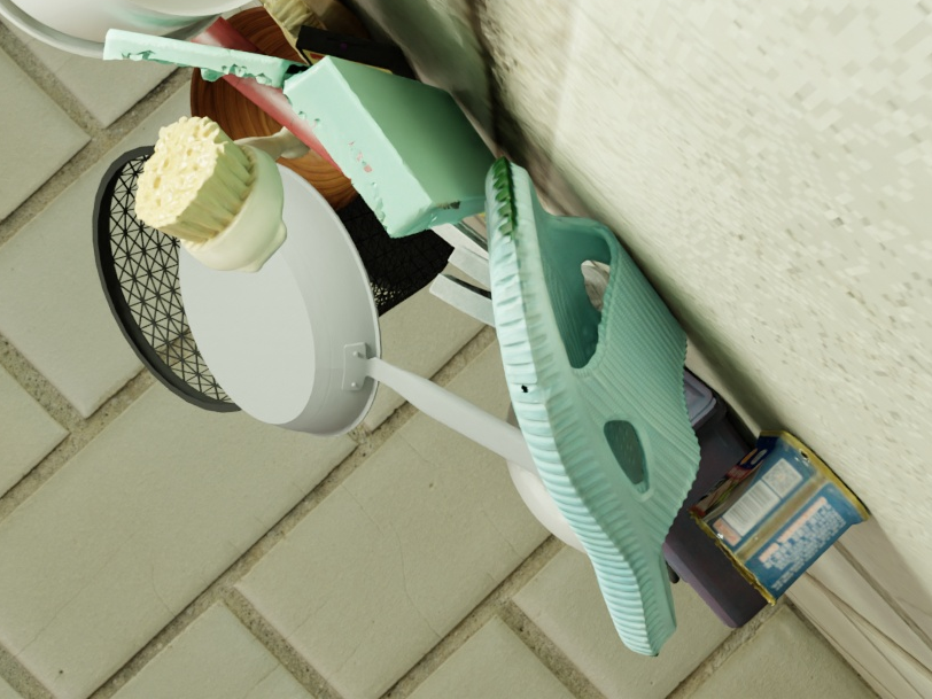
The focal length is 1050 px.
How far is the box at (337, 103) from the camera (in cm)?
45.0
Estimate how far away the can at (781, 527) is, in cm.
49.8
